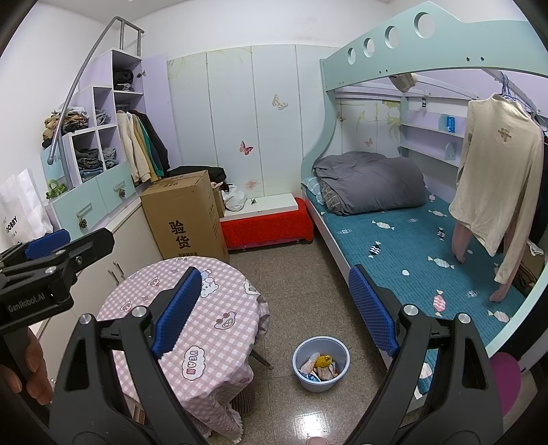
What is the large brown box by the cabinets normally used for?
It is used for packing, storing or shipping things.
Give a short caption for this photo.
Small bedroom seen past a robot gripper
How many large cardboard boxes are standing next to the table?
One
Estimate how far the pale blue trash bin at (319, 385) lies from the spot at (227, 230) in the physical scene.
4.5 ft
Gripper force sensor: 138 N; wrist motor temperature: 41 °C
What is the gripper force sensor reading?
138 N
